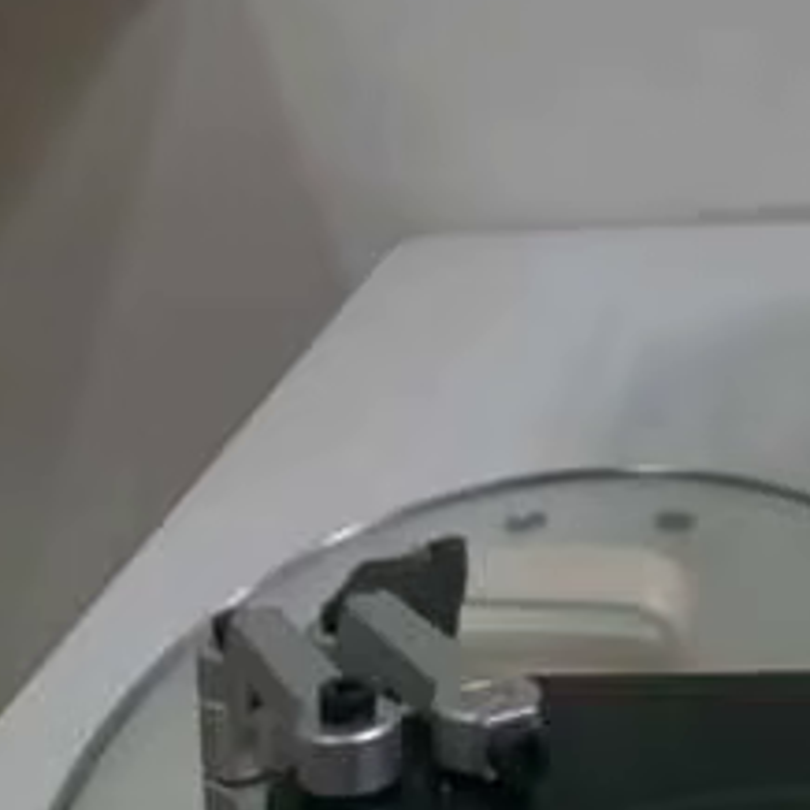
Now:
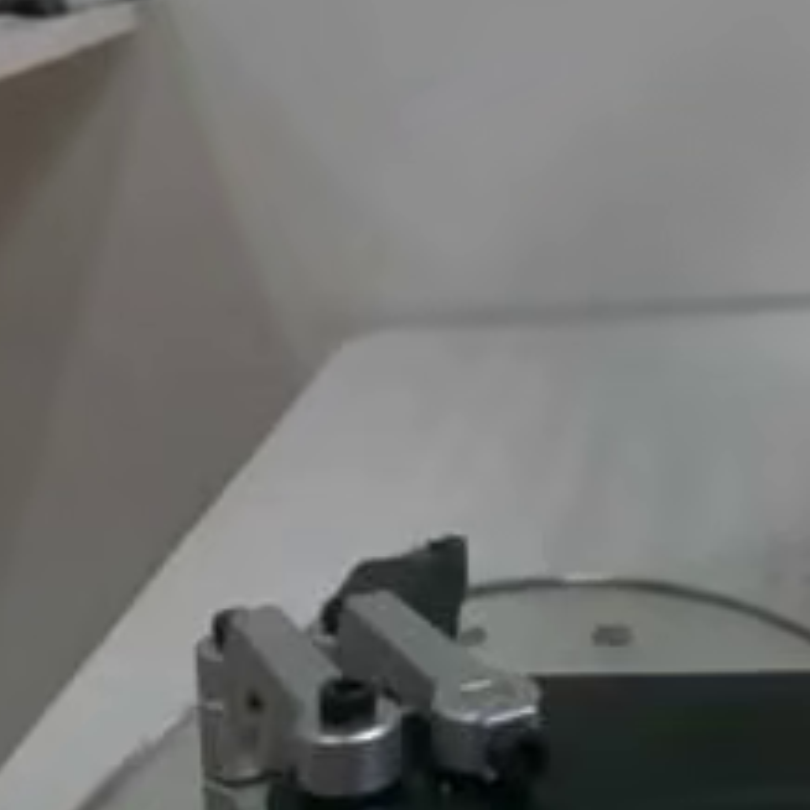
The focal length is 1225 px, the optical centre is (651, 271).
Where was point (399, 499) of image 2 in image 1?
[447, 408]
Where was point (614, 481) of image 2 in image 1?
[672, 379]
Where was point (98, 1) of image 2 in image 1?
out of view
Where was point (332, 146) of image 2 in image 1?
[385, 46]
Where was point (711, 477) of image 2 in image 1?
[770, 376]
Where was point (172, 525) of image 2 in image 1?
[223, 429]
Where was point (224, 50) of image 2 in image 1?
out of view
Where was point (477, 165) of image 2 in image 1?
[532, 66]
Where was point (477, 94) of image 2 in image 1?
out of view
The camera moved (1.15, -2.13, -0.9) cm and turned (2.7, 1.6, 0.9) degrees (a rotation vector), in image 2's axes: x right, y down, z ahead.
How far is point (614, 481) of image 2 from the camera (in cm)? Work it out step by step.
Match in image 1: (672, 379)
Lens distortion: small
Without the rotation = (672, 379) rotated by (-2.7, -1.6, -0.9) degrees = (640, 437)
Parallax in y = 437 - 481 = -44 px
Pixels from centre = 437 - 271 = 166 px
Depth = (focal length * move down - pixels from centre * move ahead) / parallax = (1225 * (-2.13) - 166 * (-0.9)) / (-44) = (-2609.25 - (-149.4)) / (-44) = -2459.85 / (-44) = 55.9 cm
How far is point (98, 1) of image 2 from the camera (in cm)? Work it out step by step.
Match in image 1: out of view, so can't triangulate
Depth by eye: about 64.8 cm
